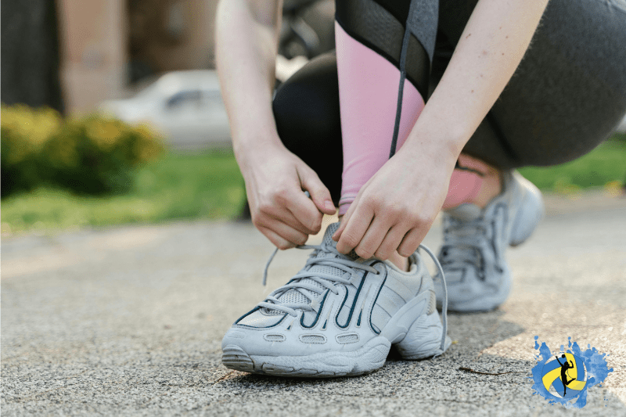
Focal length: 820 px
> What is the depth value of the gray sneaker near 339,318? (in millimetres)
890 millimeters
